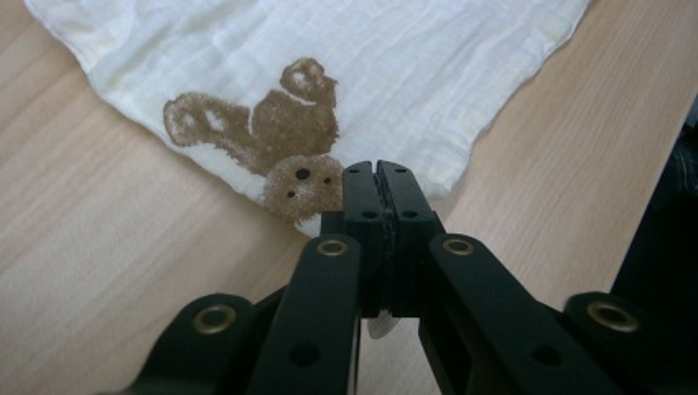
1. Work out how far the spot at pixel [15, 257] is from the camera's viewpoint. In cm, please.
about 11 cm
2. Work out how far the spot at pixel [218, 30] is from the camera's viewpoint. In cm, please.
about 15 cm
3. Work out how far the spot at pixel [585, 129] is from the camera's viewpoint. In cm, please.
about 16 cm
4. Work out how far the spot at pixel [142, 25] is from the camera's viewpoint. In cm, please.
about 14 cm
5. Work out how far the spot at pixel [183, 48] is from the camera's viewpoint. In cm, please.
about 14 cm
